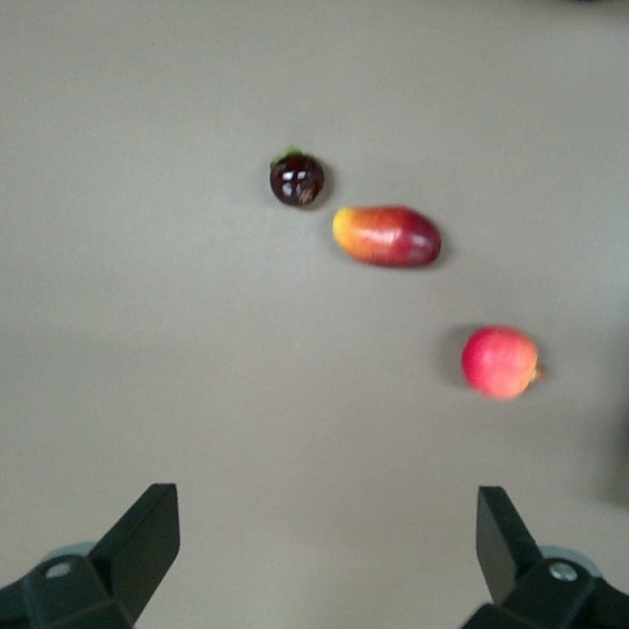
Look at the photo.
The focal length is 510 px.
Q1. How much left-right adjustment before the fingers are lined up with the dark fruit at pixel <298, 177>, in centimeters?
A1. left by 5.7 cm

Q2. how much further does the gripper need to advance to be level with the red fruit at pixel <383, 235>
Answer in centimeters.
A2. roughly 38.2 cm

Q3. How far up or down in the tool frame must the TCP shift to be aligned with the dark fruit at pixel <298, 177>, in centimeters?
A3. up by 18.2 cm

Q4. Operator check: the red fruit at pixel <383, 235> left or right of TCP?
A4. right

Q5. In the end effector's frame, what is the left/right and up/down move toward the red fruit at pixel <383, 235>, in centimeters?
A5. right by 3.5 cm; up by 11.8 cm

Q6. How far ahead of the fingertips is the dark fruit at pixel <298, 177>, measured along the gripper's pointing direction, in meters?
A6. roughly 0.405 m

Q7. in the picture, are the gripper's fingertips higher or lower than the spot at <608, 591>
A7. higher

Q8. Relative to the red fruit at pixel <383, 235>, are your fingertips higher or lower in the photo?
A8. lower

